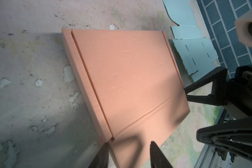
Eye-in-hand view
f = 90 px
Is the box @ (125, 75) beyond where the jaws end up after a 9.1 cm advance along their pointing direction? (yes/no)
no
